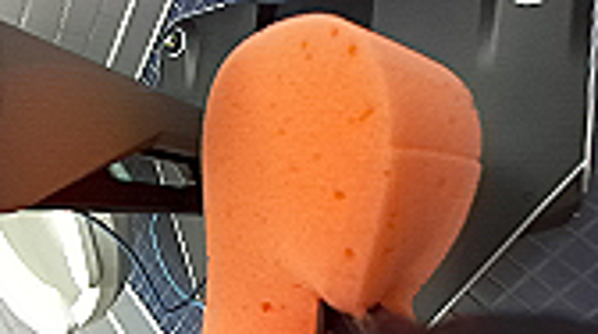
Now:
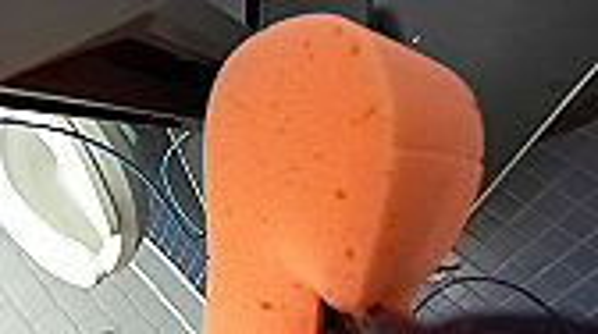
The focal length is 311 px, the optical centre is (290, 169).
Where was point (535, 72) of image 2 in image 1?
[510, 182]
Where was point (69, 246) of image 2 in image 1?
[44, 292]
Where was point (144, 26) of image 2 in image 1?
[151, 143]
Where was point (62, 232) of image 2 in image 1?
[39, 276]
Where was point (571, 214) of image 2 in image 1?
[554, 307]
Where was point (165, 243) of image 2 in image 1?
[145, 288]
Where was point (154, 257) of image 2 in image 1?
[131, 303]
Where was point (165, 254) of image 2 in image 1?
[143, 300]
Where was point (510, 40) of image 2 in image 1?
[488, 150]
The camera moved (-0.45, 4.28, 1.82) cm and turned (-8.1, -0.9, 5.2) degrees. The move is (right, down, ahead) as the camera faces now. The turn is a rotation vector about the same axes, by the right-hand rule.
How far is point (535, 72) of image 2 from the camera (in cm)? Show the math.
In image 1: (510, 182)
Lens distortion: small
With the camera's turn undone = (510, 182) rotated by (8.1, 0.9, -5.2) degrees = (518, 117)
Parallax in y = 117 - 72 = 45 px
Pixels from centre = 117 - 169 = -52 px
Depth = (focal length * move down - pixels from centre * move ahead) / parallax = (311 * 4.28 - (-52) * 1.82) / 45 = (1331.08 - (-94.64)) / 45 = 1425.72 / 45 = 31.7 cm
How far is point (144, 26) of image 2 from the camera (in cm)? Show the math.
In image 1: (151, 143)
Lens distortion: small
With the camera's turn undone = (151, 143) rotated by (8.1, 0.9, -5.2) degrees = (150, 111)
Parallax in y = 111 - 26 = 85 px
Pixels from centre = 111 - 169 = -58 px
Depth = (focal length * move down - pixels from centre * move ahead) / parallax = (311 * 4.28 - (-58) * 1.82) / 85 = (1331.08 - (-105.56)) / 85 = 1436.64 / 85 = 16.9 cm
